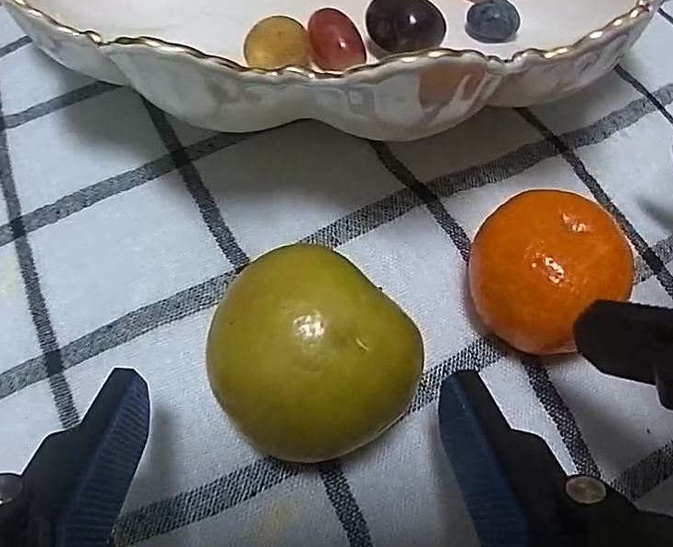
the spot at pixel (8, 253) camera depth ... 16.2 cm
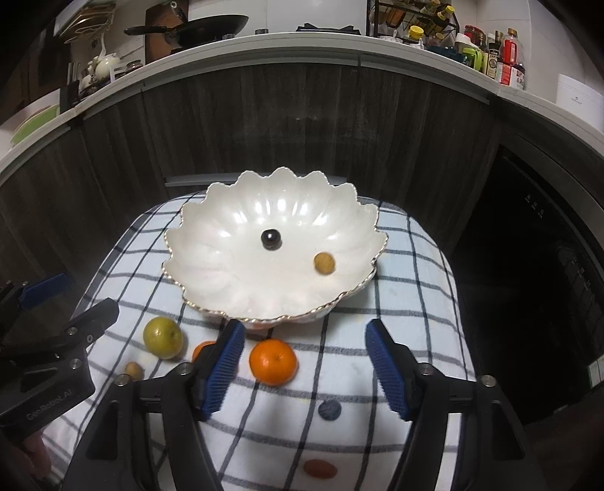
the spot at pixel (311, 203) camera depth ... 37.5 cm
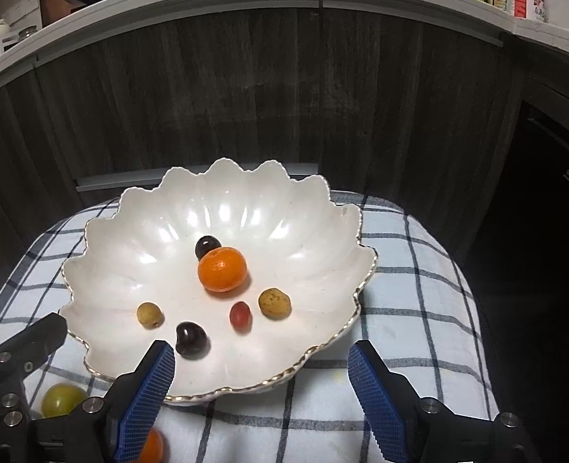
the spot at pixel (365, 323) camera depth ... 25.9 cm
